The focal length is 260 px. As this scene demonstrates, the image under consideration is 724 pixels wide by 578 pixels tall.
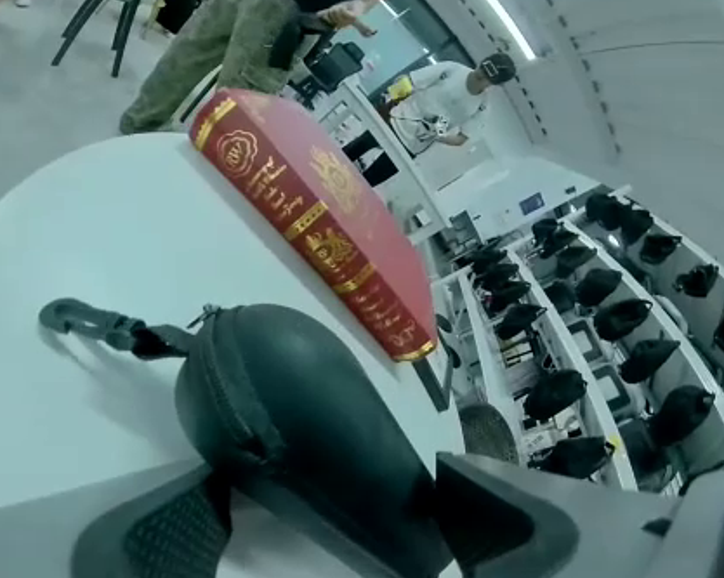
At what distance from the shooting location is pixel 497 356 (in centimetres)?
149.5

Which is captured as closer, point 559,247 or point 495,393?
point 495,393

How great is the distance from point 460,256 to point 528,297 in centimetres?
370.5

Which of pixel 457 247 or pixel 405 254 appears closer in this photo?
pixel 405 254

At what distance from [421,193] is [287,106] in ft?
3.520

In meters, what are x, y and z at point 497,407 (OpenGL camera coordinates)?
(0.601, -0.493, -1.013)

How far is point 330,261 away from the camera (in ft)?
0.658

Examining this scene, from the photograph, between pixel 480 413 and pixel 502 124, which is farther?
pixel 502 124

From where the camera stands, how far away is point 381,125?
1078 mm

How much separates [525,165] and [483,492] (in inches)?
209.57

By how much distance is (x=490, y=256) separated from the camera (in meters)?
1.678

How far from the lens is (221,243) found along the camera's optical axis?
146 mm

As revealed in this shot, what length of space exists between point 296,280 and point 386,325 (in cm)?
9.0

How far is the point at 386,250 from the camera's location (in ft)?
0.861

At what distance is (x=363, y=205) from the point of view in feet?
0.918

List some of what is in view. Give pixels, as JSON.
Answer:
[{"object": "zipper", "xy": [228, 420]}, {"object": "glasses case", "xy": [313, 429]}]

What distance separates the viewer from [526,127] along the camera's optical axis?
381.2 centimetres

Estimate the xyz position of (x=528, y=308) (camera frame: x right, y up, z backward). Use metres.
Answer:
(0.816, -0.073, -1.192)
